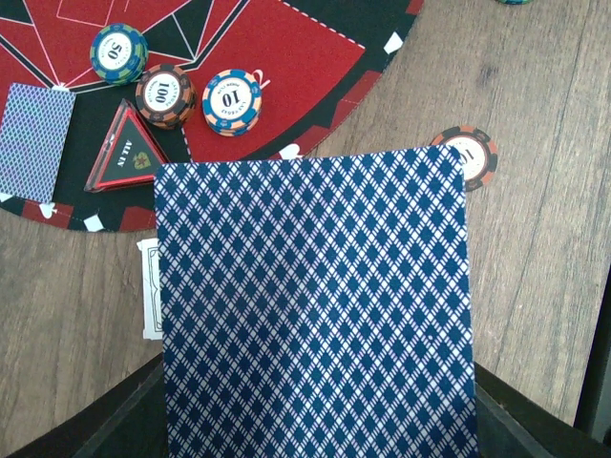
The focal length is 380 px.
Compute the depth of the spot at x=561, y=343 in camera coordinates. Use meters. Round it.
Answer: 0.21
what depth is the spot at x=51, y=171 at
Use meters. Round it.
Answer: 0.28
Checking: how far is the spot at x=544, y=316 from my camera right now? Use meters. Round it.
Answer: 0.21
How much is the distance from the spot at x=455, y=383 to the spot at x=51, y=171? Use meters. Round it.
Answer: 0.31
Quick sanity check: the spot at x=455, y=383 more than 0.04 m out from the camera?
Answer: yes
Camera distance of the spot at x=541, y=243? Use meters. Round it.
Answer: 0.21
How far does the camera sit from the spot at x=55, y=285? Use meters. Round it.
Answer: 0.27
distance from the spot at x=561, y=343 to the spot at x=276, y=113? Use meters. Round it.
Answer: 0.22
